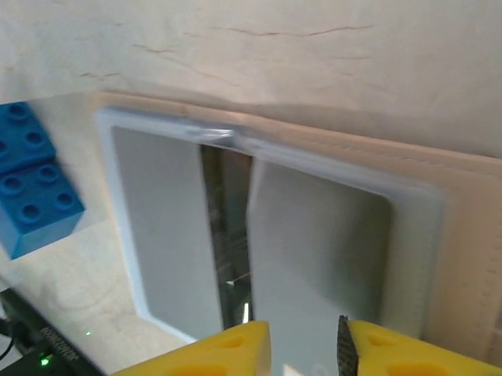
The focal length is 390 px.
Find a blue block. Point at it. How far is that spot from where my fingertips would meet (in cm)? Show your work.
Where the fingertips would meet: at (305, 340), depth ≈ 9.3 cm
Blue block: at (37, 208), depth ≈ 18.6 cm
Forward = object depth - fingertip depth = 18.6 - 9.3 = 9.3 cm
Right of the fingertips ≈ -12.9 cm
Down from the fingertips ≈ -2.9 cm
Straight-line distance = sqrt(forward^2 + right^2 + down^2) = sqrt(9.3^2 + (-12.9)^2 + (-2.9)^2) = 16.2 cm
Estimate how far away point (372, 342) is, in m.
0.079
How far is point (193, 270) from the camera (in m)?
0.140
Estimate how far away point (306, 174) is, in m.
0.098
